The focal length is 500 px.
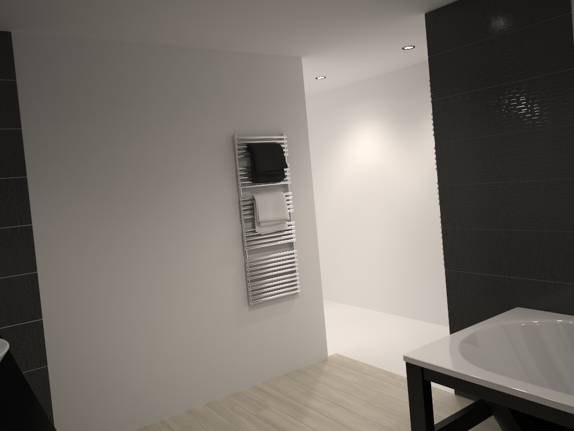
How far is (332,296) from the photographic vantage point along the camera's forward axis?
20.1 ft

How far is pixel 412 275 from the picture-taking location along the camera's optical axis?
16.6ft

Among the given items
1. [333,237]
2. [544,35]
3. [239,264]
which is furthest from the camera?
[333,237]

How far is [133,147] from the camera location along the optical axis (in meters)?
3.27

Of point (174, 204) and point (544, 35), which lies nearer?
point (544, 35)

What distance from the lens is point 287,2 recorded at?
281 cm

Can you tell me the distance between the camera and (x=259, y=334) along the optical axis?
12.5 feet

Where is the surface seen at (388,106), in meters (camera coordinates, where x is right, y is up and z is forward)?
(1.04, 0.95, 5.10)

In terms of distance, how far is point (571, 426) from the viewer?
1.72 metres

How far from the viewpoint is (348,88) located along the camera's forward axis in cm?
555

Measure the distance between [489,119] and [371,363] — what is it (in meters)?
2.17

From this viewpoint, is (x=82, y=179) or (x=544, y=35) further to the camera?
(x=82, y=179)

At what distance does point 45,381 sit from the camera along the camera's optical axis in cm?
293

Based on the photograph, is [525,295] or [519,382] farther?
[525,295]

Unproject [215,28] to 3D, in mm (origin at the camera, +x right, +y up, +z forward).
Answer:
(-453, 1082, 3152)

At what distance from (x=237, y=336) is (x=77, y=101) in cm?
197

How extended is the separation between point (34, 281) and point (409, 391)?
217 centimetres

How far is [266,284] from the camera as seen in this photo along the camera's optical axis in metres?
3.81

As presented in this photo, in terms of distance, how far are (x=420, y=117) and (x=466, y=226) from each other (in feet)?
6.33

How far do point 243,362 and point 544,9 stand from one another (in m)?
3.00

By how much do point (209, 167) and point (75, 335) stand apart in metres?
1.40

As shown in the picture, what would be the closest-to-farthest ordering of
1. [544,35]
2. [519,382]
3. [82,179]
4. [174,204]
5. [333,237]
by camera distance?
[519,382], [544,35], [82,179], [174,204], [333,237]

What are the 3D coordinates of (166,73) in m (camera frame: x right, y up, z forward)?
(-0.83, 0.86, 3.42)
